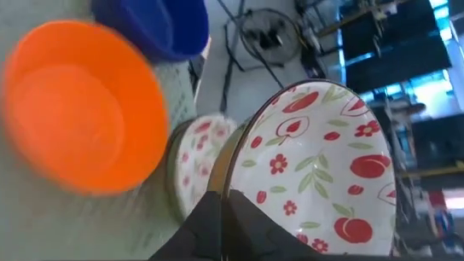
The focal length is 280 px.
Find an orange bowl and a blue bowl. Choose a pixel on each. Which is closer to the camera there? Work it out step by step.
Orange bowl: at (85, 116), depth ≈ 21.6 cm
Blue bowl: at (163, 25), depth ≈ 29.8 cm
Compare the depths: 21.6 < 29.8
Closer: orange bowl
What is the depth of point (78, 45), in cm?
19.2
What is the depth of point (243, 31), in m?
2.208
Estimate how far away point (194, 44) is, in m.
0.282
